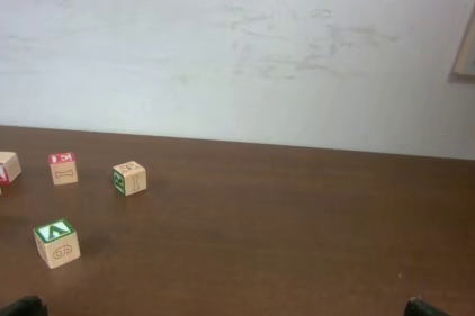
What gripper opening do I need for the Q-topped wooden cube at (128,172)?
To grasp the Q-topped wooden cube at (128,172), the gripper must open about 4.1 centimeters.
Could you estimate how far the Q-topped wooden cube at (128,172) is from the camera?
The Q-topped wooden cube at (128,172) appears at a camera distance of 44.9 centimeters.
